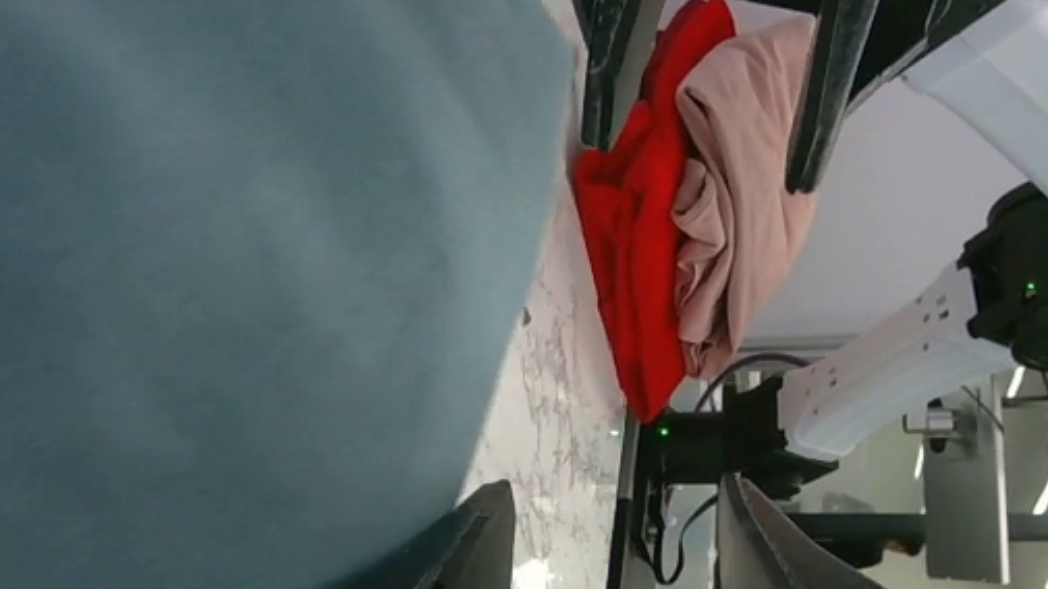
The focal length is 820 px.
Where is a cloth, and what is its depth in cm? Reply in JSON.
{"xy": [743, 227], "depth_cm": 53.9}
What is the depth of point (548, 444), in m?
0.424
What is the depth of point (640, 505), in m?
0.636
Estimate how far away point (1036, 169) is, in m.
0.344
